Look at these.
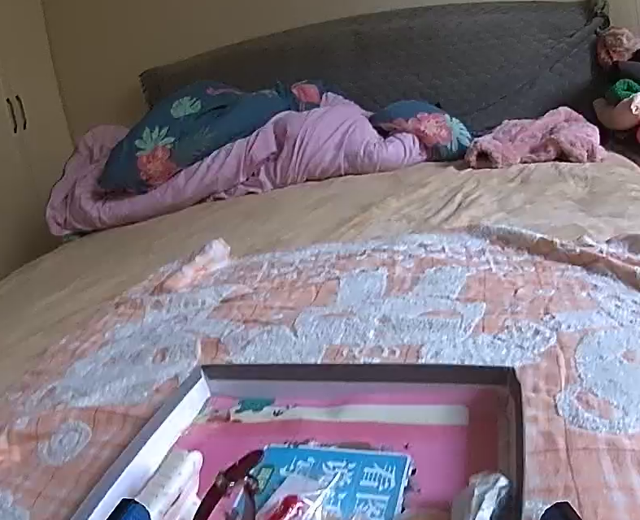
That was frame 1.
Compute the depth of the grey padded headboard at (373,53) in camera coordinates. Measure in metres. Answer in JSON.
{"answer_m": 2.01}

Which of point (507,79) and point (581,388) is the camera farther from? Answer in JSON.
{"answer": "point (507,79)"}

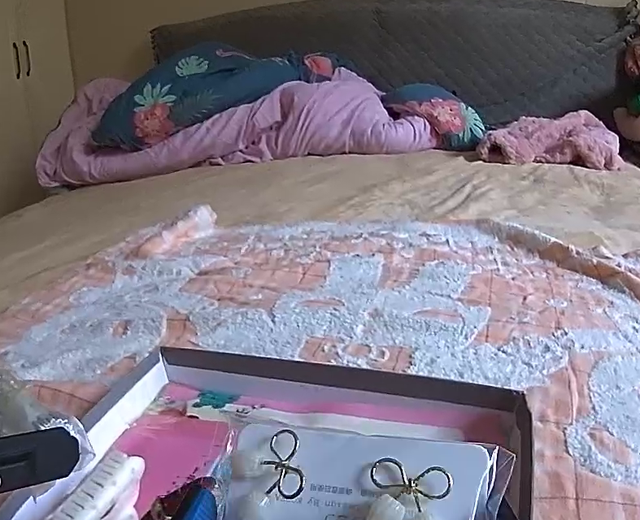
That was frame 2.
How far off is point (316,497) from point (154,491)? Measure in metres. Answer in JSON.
{"answer_m": 0.24}

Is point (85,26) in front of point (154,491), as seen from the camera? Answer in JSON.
{"answer": false}

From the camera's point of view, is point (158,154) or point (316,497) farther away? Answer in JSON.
{"answer": "point (158,154)"}

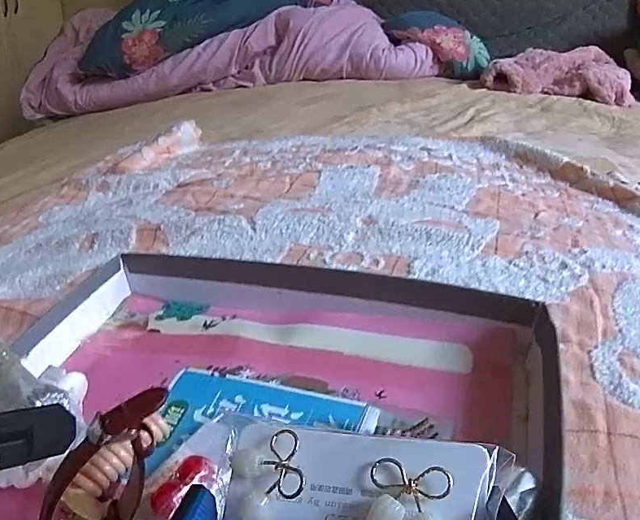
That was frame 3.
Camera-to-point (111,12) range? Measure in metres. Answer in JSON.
{"answer_m": 1.55}

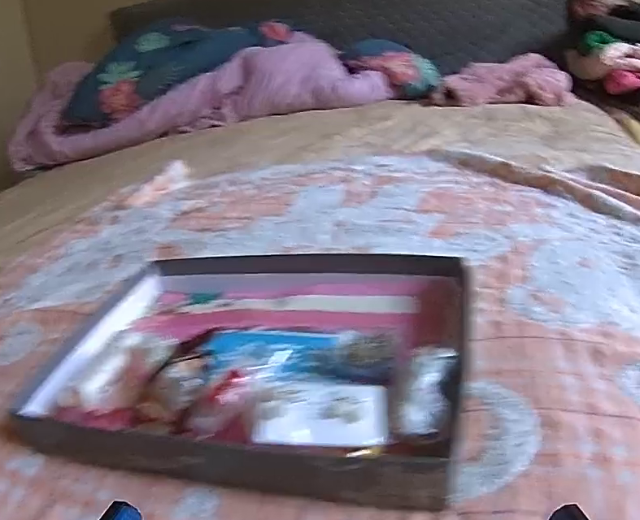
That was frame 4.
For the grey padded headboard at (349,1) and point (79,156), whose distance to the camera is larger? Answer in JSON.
{"answer": "grey padded headboard at (349,1)"}

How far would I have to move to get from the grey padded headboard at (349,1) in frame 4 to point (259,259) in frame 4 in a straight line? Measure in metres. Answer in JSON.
{"answer_m": 1.85}

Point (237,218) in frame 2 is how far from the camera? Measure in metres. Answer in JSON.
{"answer_m": 0.94}

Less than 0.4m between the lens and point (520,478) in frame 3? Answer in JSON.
{"answer": true}

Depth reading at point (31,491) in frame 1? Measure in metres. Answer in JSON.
{"answer_m": 0.39}

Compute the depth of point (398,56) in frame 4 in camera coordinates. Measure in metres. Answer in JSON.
{"answer_m": 1.52}

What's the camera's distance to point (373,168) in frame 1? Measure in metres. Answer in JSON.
{"answer_m": 1.55}

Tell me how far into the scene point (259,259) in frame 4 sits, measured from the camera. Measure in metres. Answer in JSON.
{"answer_m": 0.46}

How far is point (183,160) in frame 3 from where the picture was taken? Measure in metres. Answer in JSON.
{"answer_m": 0.71}

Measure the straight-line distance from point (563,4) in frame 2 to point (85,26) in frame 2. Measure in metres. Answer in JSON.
{"answer_m": 2.48}

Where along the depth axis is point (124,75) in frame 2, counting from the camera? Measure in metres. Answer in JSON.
{"answer_m": 2.54}

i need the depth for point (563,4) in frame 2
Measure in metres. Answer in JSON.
{"answer_m": 1.71}

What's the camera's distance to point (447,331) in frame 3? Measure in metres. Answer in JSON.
{"answer_m": 0.29}

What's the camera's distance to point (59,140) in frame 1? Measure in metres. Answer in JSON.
{"answer_m": 2.73}

